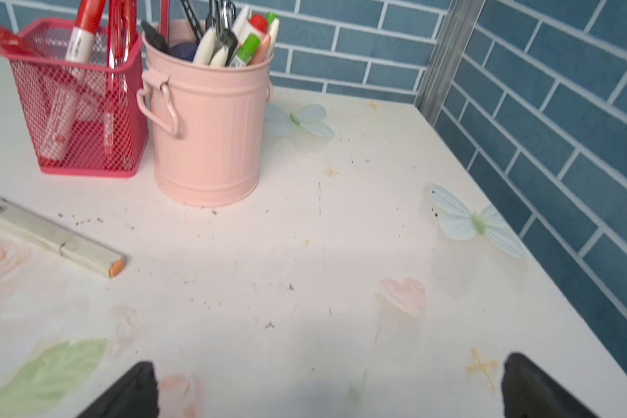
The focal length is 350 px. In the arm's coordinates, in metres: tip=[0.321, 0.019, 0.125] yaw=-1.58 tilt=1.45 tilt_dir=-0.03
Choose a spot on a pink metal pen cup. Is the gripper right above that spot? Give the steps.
Pink metal pen cup: pixel (205, 139)
Spot straight below the gripper: below the image
Error right in the image ≈ -0.082 m
Error up in the image ≈ 0.179 m
Image right, in the arm's axes = (cos(yaw), sin(yaw)) = (cos(-1.58), sin(-1.58)) = (-0.009, -1.000)
Image up, in the arm's axes = (-sin(yaw), cos(yaw)) = (1.000, -0.009)
Move = error right × image right + error up × image up = -0.082 × (-0.009, -1.000) + 0.179 × (1.000, -0.009) = (0.180, 0.080) m
Target = tip + move = (0.321, 0.019) + (0.180, 0.080) = (0.501, 0.099) m
Distance to move = √(0.180² + 0.080²) = 0.197 m
Lined up (within 0.02 m)? 0.197 ≥ 0.02, so no
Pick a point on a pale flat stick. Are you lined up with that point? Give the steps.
Pale flat stick: pixel (34, 228)
Spot straight below the gripper: below the image
Error right in the image ≈ -0.182 m
Error up in the image ≈ 0.125 m
Image right, in the arm's axes = (cos(yaw), sin(yaw)) = (cos(-1.58), sin(-1.58)) = (-0.009, -1.000)
Image up, in the arm's axes = (-sin(yaw), cos(yaw)) = (1.000, -0.009)
Move = error right × image right + error up × image up = -0.182 × (-0.009, -1.000) + 0.125 × (1.000, -0.009) = (0.127, 0.181) m
Target = tip + move = (0.321, 0.019) + (0.127, 0.181) = (0.448, 0.200) m
Distance to move = √(0.127² + 0.181²) = 0.221 m
Lined up (within 0.02 m)? 0.221 ≥ 0.02, so no
